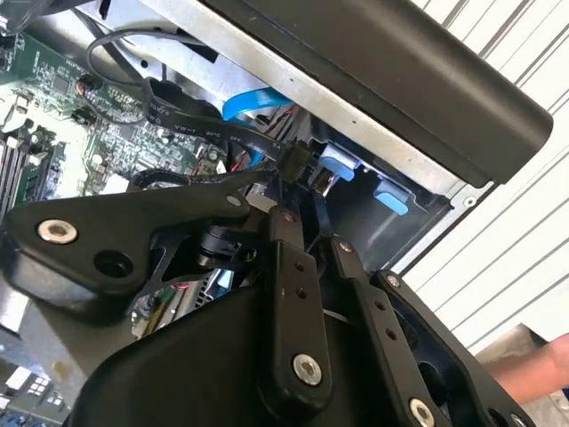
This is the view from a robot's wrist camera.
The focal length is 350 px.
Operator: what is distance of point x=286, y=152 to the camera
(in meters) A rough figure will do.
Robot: 0.13
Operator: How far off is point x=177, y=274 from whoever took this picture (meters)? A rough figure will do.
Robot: 0.11
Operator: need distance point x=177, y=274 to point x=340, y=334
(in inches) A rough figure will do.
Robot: 2
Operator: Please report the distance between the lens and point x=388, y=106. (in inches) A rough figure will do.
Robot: 5
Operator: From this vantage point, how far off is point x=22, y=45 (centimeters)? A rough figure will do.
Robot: 27
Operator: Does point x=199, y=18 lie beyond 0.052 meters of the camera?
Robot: yep
